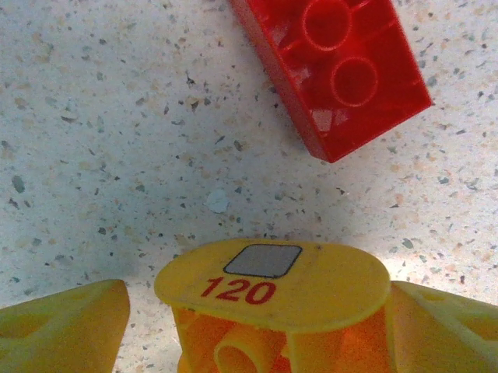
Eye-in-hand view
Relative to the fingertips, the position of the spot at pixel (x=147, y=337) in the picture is lower.
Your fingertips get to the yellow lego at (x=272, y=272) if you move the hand 0.2 in to the right, 0.7 in up and 0.3 in back.
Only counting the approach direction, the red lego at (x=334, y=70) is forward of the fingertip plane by 0.6 in.
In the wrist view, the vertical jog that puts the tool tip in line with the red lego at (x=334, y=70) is 2.5 in up.
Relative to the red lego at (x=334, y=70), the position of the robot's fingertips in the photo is lower.
